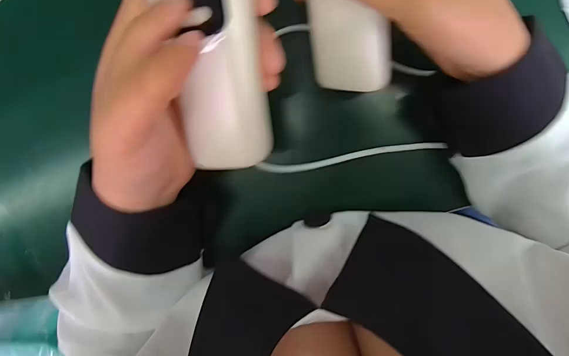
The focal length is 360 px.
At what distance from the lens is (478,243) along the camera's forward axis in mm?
187

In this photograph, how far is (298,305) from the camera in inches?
6.91

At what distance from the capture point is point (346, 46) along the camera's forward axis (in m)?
0.179

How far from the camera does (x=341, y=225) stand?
0.228 m

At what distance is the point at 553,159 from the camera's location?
164mm

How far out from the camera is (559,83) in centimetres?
15.5

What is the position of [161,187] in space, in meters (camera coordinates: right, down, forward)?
(-0.061, 0.004, 0.173)

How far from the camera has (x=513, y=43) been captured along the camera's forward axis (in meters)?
0.136

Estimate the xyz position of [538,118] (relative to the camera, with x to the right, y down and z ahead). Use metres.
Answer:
(0.133, -0.033, 0.155)

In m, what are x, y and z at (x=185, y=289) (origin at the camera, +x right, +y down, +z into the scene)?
(-0.069, 0.075, 0.234)

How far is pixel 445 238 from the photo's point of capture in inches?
7.61

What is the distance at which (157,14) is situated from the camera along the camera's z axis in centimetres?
11.9

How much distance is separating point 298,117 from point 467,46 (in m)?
0.181
